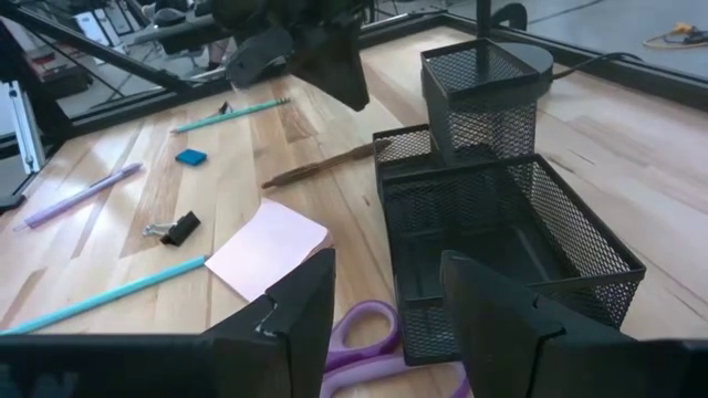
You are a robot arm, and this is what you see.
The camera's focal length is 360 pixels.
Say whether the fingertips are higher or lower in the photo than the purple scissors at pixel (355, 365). higher
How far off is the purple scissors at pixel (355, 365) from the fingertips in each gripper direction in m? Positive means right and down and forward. -0.010, 0.096, 0.055
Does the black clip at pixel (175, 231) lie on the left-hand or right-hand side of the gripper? left
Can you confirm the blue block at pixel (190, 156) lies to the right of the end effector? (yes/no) no
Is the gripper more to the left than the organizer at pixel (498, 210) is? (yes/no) yes
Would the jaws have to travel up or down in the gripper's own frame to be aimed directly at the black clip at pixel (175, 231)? down
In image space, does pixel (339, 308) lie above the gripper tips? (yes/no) no
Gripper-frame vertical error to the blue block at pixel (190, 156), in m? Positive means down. 0.048
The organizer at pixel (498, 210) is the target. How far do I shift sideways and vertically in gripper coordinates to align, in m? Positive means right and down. 0.089, 0.038
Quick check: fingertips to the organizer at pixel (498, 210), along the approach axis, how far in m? 0.136
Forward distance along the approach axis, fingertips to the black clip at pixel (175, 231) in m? 0.195
